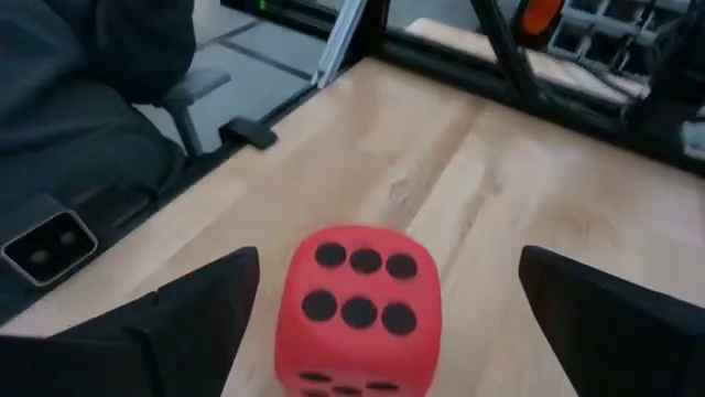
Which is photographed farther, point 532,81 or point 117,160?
point 532,81

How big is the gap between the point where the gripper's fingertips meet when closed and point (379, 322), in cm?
6.7

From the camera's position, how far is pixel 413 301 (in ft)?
0.566

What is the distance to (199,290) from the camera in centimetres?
7.6

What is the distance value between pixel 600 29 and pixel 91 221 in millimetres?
2162

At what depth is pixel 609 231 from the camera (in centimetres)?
32.3

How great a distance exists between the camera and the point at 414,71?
0.498 metres

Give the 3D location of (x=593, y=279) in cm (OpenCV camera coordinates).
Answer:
(5.4, 1.8, 8.0)

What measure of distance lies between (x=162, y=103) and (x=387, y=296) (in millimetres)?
404

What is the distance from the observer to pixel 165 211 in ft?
0.993

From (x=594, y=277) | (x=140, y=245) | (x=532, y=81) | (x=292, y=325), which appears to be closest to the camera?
(x=594, y=277)

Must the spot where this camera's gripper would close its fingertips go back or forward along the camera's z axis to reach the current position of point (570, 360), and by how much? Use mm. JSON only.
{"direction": "back", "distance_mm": 23}

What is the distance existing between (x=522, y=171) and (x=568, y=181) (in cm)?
4.7

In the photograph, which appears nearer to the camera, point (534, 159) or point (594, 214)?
point (594, 214)

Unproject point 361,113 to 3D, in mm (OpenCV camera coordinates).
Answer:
(10, -103, 422)

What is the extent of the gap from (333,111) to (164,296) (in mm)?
370

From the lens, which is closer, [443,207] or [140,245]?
[140,245]

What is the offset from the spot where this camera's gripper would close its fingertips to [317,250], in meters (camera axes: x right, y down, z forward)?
(-0.029, 0.008, 0.080)

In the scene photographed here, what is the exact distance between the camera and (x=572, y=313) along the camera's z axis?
0.084 m

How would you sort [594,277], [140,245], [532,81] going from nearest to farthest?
1. [594,277]
2. [140,245]
3. [532,81]

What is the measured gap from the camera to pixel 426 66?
1.602ft

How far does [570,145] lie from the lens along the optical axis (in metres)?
0.409

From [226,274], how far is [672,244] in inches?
15.46

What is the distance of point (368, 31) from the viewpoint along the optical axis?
19.88 inches

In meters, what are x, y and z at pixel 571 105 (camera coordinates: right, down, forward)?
(0.264, -0.116, 0.430)

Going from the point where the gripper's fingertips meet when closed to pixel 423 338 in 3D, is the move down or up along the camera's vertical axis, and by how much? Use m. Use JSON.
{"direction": "down", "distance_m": 0.044}

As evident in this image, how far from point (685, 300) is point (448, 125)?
0.264 meters
